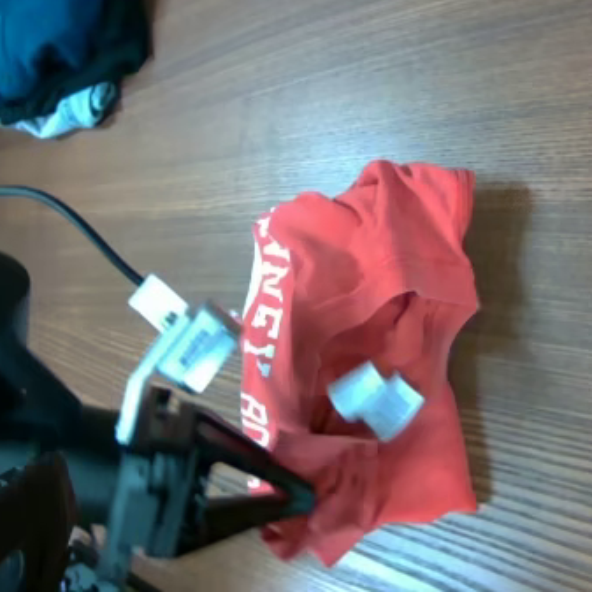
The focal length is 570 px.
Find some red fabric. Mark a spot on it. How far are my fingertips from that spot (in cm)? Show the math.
Where the fingertips would meet: at (356, 484), depth ≈ 9.5 cm
Red fabric: at (360, 296), depth ≈ 33.2 cm
Forward = object depth − fingertip depth = 33.2 − 9.5 = 23.7 cm
Right of the fingertips ≈ 0.2 cm
Down from the fingertips ≈ -2.3 cm
Straight-line distance = √(forward² + right² + down²) = √(23.7² + 0.2² + (-2.3)²) = 23.8 cm
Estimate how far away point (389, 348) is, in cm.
34.5
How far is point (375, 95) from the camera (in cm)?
41.1
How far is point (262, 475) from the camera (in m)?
0.297
